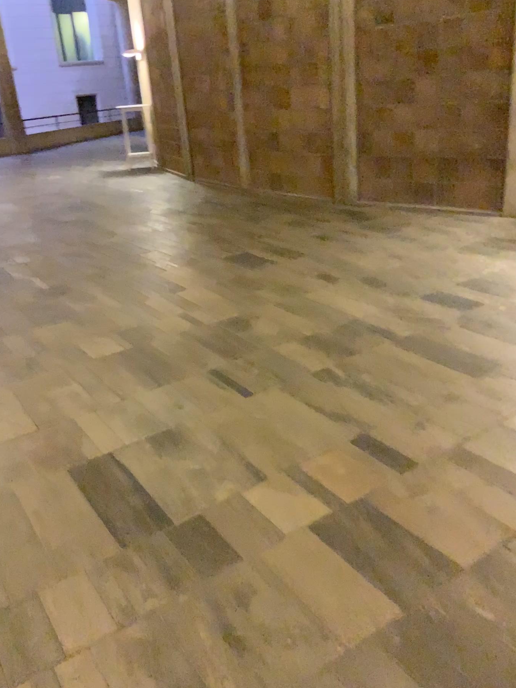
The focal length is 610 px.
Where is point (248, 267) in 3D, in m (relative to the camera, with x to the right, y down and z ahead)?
(-0.08, -0.62, 4.89)

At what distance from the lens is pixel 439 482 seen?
2.23 meters

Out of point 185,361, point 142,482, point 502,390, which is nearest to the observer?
point 142,482

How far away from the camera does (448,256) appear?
4.80 m

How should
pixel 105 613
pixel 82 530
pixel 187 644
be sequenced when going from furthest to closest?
1. pixel 82 530
2. pixel 105 613
3. pixel 187 644

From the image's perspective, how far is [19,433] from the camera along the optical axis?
279 cm

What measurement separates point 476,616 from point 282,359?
182 centimetres

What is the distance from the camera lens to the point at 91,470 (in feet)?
8.12

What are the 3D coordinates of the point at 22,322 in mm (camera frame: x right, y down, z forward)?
(-1625, -153, 4190)

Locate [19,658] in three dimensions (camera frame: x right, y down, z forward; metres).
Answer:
(-0.65, 0.86, 1.68)

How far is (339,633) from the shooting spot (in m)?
1.67

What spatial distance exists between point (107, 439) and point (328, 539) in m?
1.15

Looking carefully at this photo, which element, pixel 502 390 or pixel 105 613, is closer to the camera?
pixel 105 613

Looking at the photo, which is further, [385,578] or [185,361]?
[185,361]

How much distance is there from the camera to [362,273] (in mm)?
4550

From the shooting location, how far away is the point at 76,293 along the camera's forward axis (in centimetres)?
466

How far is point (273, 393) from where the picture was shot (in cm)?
297

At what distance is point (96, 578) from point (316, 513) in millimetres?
754

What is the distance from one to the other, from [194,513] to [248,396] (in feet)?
2.87

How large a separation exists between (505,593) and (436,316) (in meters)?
2.19

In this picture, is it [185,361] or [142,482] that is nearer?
[142,482]

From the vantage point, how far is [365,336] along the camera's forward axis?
3511mm

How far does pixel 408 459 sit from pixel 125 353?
6.05ft
